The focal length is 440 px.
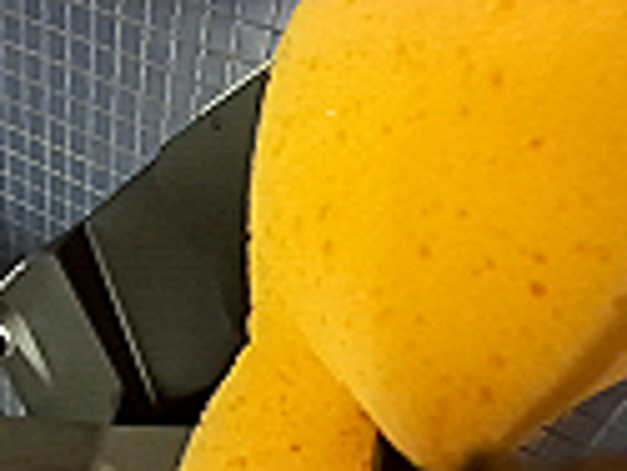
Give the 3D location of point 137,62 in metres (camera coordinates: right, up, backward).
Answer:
(-0.277, 0.275, -0.716)

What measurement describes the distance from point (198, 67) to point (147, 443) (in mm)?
518

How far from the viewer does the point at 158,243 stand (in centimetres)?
47.8

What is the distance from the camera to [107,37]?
72.7 cm

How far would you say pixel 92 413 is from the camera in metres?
0.544

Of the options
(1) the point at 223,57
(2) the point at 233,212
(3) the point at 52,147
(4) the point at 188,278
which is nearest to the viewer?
(2) the point at 233,212

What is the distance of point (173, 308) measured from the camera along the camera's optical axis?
482 millimetres

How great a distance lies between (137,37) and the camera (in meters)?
0.702

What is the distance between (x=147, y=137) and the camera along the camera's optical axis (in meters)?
0.756

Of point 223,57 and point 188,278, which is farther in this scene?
point 223,57

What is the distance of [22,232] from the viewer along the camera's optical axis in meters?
0.983

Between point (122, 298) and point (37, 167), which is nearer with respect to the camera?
point (122, 298)

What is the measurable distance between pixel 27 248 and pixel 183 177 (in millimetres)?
797

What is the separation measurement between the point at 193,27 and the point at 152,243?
0.357 m

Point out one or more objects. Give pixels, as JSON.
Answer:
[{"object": "orange sponge", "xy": [499, 212]}]

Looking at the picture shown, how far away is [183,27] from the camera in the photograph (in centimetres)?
66.2

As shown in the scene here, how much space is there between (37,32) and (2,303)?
0.486m

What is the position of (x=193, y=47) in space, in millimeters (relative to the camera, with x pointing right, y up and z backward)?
(-177, 279, -665)
